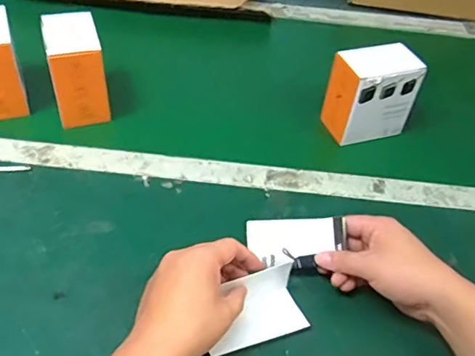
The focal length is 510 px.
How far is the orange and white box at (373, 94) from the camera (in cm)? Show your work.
Edge pixels: (324, 95), (417, 95)
Actual size ≈ 12.5 cm
Apparent size = 417 − 324 = 93 px
Distance = focal length × actual size ÷ apparent size = 510 × 12.5 ÷ 93 = 68.5 cm
